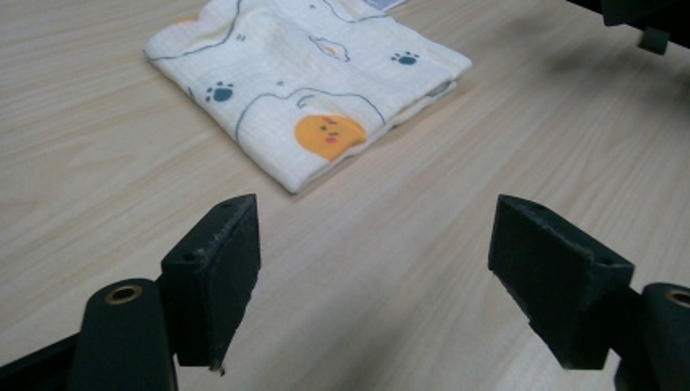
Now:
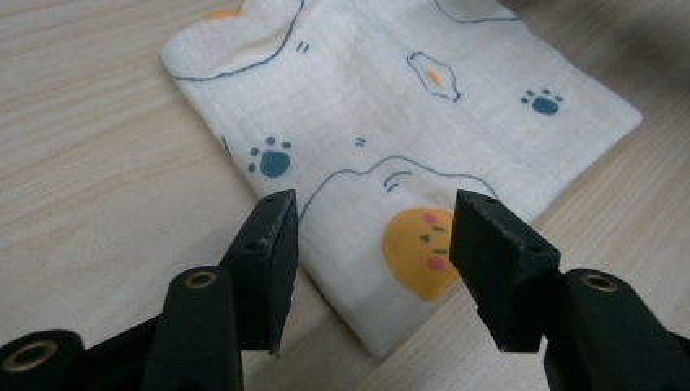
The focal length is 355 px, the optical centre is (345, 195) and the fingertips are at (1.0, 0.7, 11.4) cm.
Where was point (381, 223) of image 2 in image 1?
[294, 121]
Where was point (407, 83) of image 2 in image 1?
[310, 49]
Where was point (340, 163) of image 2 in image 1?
[267, 91]
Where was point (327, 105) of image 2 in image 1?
[258, 65]
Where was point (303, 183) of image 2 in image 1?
[241, 101]
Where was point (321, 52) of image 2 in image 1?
[253, 40]
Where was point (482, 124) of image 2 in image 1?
[364, 72]
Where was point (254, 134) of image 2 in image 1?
[209, 81]
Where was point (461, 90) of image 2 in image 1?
[351, 56]
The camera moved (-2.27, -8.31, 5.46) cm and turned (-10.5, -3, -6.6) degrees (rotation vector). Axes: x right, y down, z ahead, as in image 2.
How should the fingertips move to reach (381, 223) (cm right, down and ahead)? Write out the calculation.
Match in image 1: (294, 121)
Lens distortion: small
With the camera's turn undone = (294, 121) rotated by (10.5, 3, 6.6) degrees = (324, 46)
Disparity in y = 46 − 223 = -177 px
Pixels from centre = 46 − 195 = -149 px
Depth = (focal length × move down − pixels from centre × move ahead) / disparity = (355 × (-8.31) − (-149) × 5.46) / (-177) = (-2950.05 − (-813.54)) / (-177) = -2136.51 / (-177) = 12.1 cm
Right of the camera = (x − centre x) × depth / focal length = (381 − 345) × 12.1 / 355 = 1.2 cm
Down from the camera = (y − centre y) × depth / focal length = (223 − 195) × 12.1 / 355 = 1.0 cm
From the fingertips = (right, down, depth) − fingertips = (1.2, 1.0, 12.1) − (1.0, 0.7, 11.4) = (0.2, 0.3, 0.7) cm
Is that point where the fingertips would close? maybe
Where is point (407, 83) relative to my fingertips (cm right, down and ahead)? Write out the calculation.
Match in image 1: (310, 49)
Lens distortion: small
With the camera's turn undone = (310, 49) rotated by (10.5, 3, 6.6) degrees = (349, -36)
Disparity in y = -36 − 83 = -119 px
Pixels from centre = -36 − 195 = -231 px
Depth = (focal length × move down − pixels from centre × move ahead) / disparity = (355 × (-8.31) − (-231) × 5.46) / (-119) = (-2950.05 − (-1261.26)) / (-119) = -1688.79 / (-119) = 14.2 cm
Right of the camera = (x − centre x) × depth / focal length = (407 − 345) × 14.2 / 355 = 2.5 cm
Down from the camera = (y − centre y) × depth / focal length = (83 − 195) × 14.2 / 355 = -4.5 cm
From the fingertips = (right, down, depth) − fingertips = (2.5, -4.5, 14.2) − (1.0, 0.7, 11.4) = (1.5, -5.2, 2.8) cm
Is that point where the fingertips would close? no
